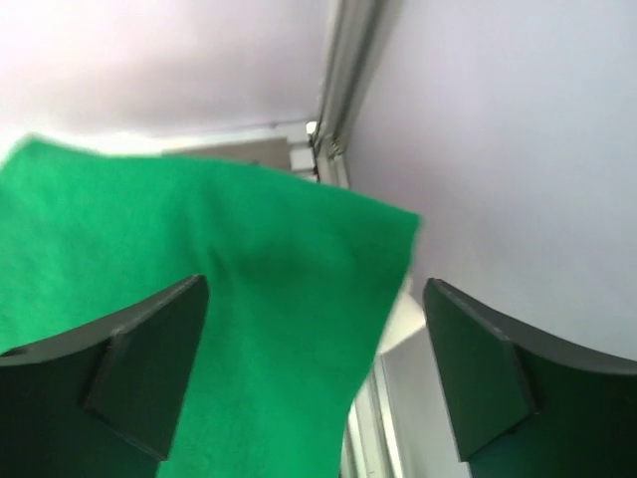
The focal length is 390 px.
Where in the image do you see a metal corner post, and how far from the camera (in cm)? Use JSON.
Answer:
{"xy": [343, 80], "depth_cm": 33.3}

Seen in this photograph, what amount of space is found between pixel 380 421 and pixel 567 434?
32.7cm

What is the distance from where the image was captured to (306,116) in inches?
15.97

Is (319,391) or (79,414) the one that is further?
(319,391)

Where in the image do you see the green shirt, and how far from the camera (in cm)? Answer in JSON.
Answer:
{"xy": [239, 269], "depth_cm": 21.1}

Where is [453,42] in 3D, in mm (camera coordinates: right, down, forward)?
(63, -93, 183)

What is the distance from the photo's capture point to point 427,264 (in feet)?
0.847

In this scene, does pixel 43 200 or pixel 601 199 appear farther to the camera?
pixel 43 200

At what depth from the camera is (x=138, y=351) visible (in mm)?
95

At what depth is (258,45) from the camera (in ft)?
0.963

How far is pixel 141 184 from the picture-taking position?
222 mm

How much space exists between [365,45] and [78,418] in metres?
0.285

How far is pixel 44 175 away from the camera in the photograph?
0.718ft

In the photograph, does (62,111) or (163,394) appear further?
(62,111)

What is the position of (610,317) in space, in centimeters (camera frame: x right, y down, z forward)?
(9.0, 2.4, 11.9)

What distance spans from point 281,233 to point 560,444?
16.6 cm

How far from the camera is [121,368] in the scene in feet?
0.286

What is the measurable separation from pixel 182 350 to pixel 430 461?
25.3 centimetres

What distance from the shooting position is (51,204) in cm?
21.7
